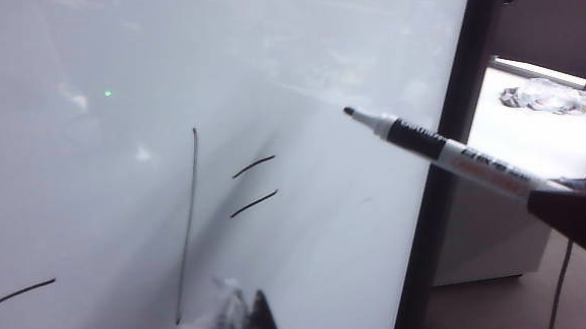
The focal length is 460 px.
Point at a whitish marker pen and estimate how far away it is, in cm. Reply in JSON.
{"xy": [448, 153], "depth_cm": 23.2}
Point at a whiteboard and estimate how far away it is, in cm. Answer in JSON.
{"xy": [136, 13], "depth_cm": 19.8}
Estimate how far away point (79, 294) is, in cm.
22.7
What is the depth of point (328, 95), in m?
0.31
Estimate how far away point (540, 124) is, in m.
1.06
